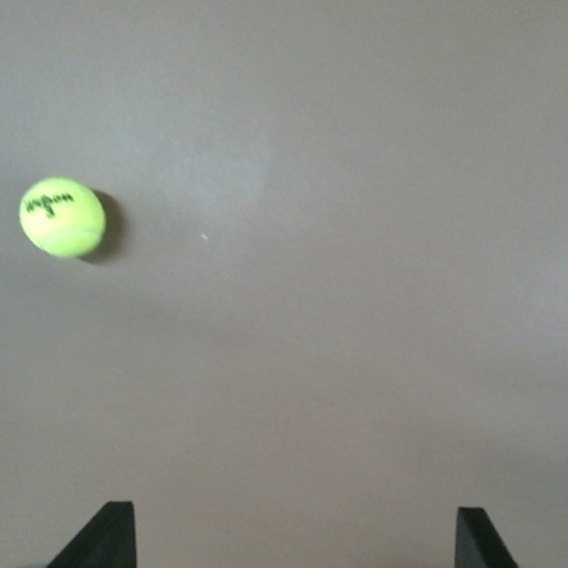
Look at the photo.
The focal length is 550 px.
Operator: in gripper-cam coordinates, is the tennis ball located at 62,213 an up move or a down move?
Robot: up
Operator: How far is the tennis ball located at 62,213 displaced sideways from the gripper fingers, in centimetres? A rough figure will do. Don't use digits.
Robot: twenty-two centimetres left
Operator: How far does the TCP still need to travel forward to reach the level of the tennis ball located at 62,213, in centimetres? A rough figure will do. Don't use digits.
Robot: thirty-one centimetres
